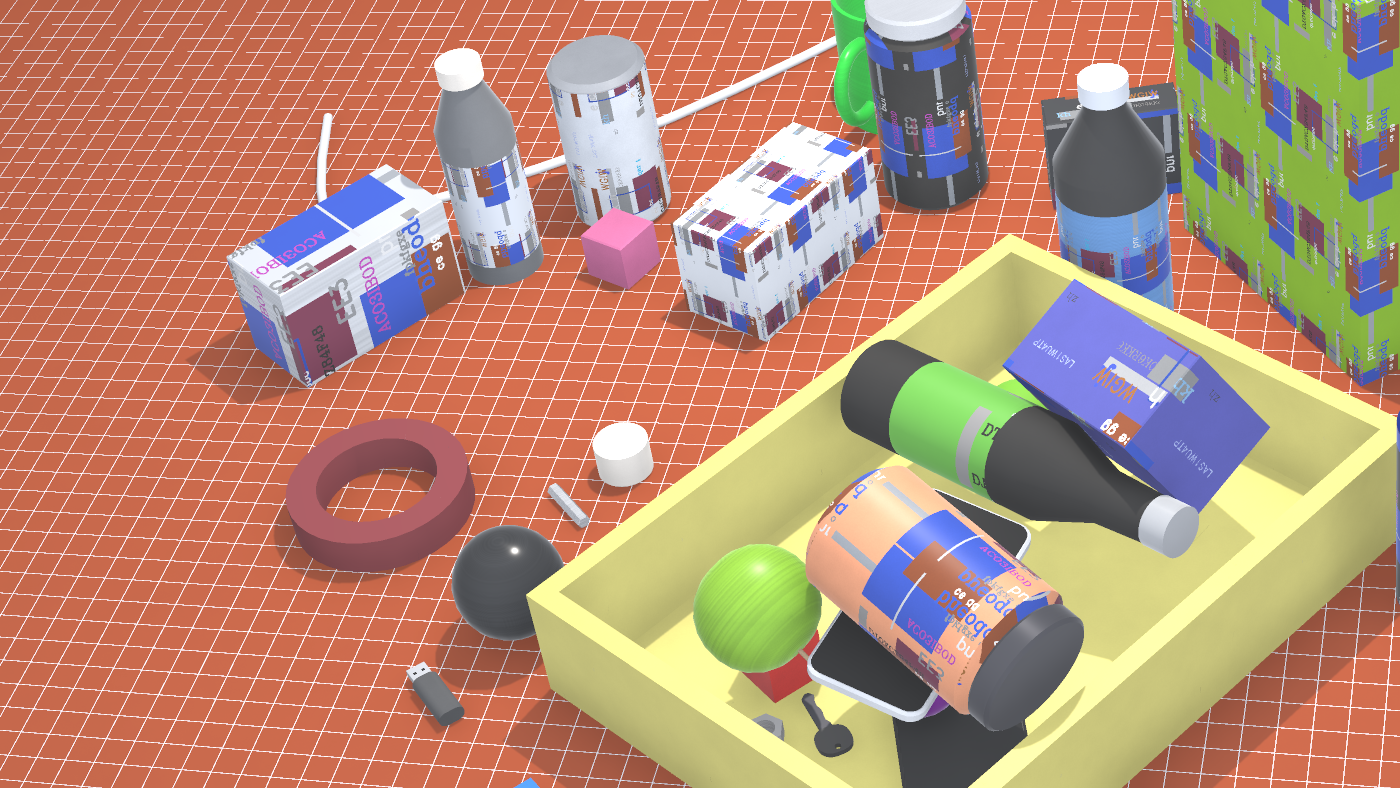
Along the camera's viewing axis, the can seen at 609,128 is 6.3ft out.
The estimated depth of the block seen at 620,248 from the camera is 6.2ft.
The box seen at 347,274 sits 6.1ft from the camera.
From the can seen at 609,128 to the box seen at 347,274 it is 0.7ft.
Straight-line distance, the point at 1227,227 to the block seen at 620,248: 1.3ft.
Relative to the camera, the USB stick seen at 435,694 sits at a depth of 5.4ft.
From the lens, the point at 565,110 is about 6.3ft away.
